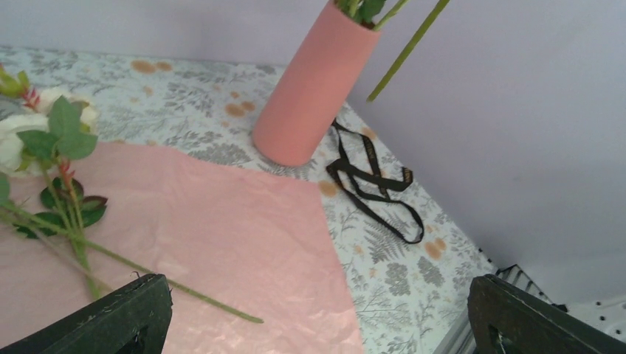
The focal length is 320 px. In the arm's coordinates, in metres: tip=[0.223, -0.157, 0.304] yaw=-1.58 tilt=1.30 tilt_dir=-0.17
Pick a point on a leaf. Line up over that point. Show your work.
Leaf: pixel (40, 140)
Where the gripper would land: below the image
Offset right in the image ≈ -0.222 m
Offset up in the image ≈ 0.242 m
Image right, in the arm's axes = (cos(yaw), sin(yaw)) = (cos(-1.58), sin(-1.58)) = (-0.009, -1.000)
Image up, in the arm's axes = (-sin(yaw), cos(yaw)) = (1.000, -0.009)
Move = offset right · image right + offset up · image up = -0.222 · (-0.009, -1.000) + 0.242 · (1.000, -0.009) = (0.244, 0.220) m
New position = tip + move = (0.223, -0.157) + (0.244, 0.220) = (0.467, 0.063) m
Length of the move = √(0.244² + 0.220²) = 0.329 m
Already lined up (within 0.02 m)? 0.329 ≥ 0.02, so no
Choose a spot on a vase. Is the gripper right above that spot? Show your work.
Vase: pixel (309, 95)
Where the gripper would land: below the image
Offset right in the image ≈ 0.061 m
Offset up in the image ≈ 0.397 m
Image right, in the arm's axes = (cos(yaw), sin(yaw)) = (cos(-1.58), sin(-1.58)) = (-0.009, -1.000)
Image up, in the arm's axes = (-sin(yaw), cos(yaw)) = (1.000, -0.009)
Move = offset right · image right + offset up · image up = 0.061 · (-0.009, -1.000) + 0.397 · (1.000, -0.009) = (0.396, -0.065) m
New position = tip + move = (0.223, -0.157) + (0.396, -0.065) = (0.619, -0.222) m
Length of the move = √(0.396² + (-0.065)²) = 0.401 m
Lined up (within 0.02 m)? 0.401 ≥ 0.02, so no
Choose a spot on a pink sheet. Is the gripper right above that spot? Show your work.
Pink sheet: pixel (220, 225)
Where the gripper would land: below the image
Offset right in the image ≈ 0.000 m
Offset up in the image ≈ 0.232 m
Image right, in the arm's axes = (cos(yaw), sin(yaw)) = (cos(-1.58), sin(-1.58)) = (-0.009, -1.000)
Image up, in the arm's axes = (-sin(yaw), cos(yaw)) = (1.000, -0.009)
Move = offset right · image right + offset up · image up = 0.000 · (-0.009, -1.000) + 0.232 · (1.000, -0.009) = (0.232, -0.002) m
New position = tip + move = (0.223, -0.157) + (0.232, -0.002) = (0.455, -0.159) m
Length of the move = √(0.232² + (-0.002)²) = 0.232 m
Lined up (within 0.02 m)? 0.232 ≥ 0.02, so no
